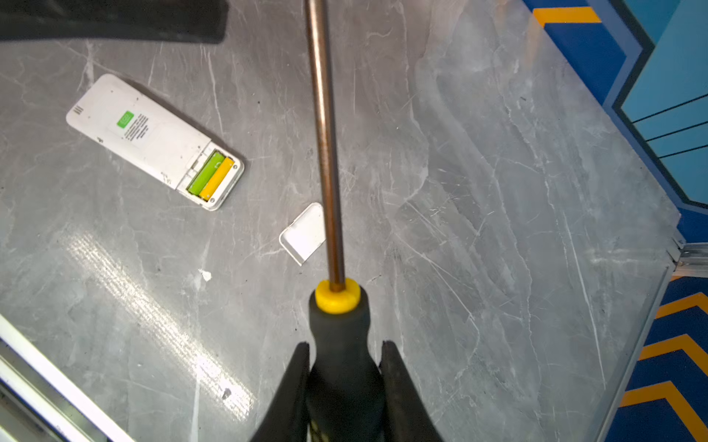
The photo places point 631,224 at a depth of 39.5 cm.
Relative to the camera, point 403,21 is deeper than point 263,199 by 7.4 cm.
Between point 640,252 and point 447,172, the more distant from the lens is point 640,252.
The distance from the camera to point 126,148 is 21.8 cm.
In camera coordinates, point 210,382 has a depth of 22.6 cm.
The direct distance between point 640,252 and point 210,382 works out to 61.9 cm.
